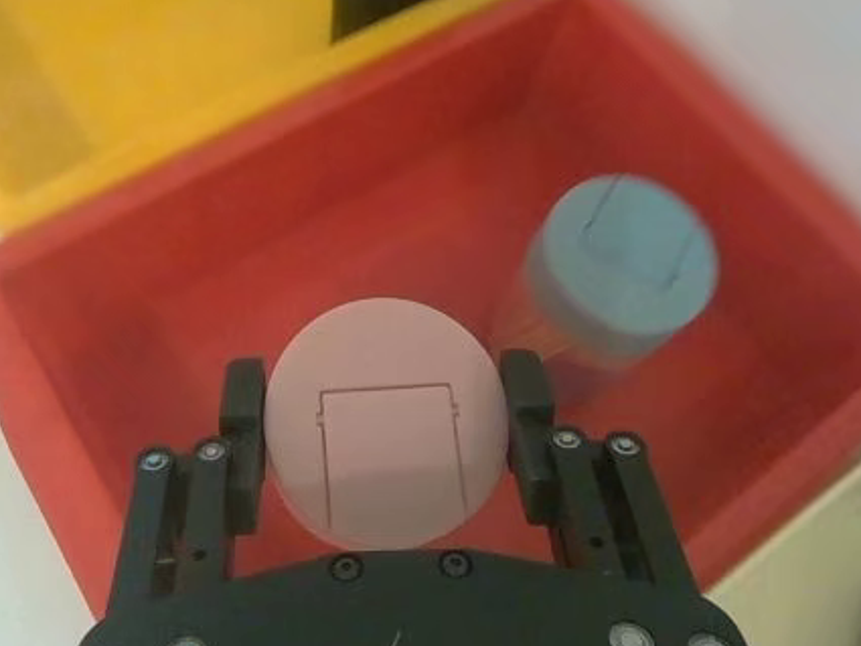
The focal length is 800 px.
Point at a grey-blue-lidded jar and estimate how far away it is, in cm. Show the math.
Location: (620, 262)
Edges: (579, 366), (659, 185)
Apparent span = sqrt((659 - 579)^2 + (366 - 185)^2) = 198 px
True span: about 5.7 cm
Distance from the camera = focal length * true span / apparent span = 800 * 5.7 / 198 = 23.0 cm
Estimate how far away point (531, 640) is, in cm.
10.2
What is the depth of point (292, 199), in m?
0.283
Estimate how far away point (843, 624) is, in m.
0.254
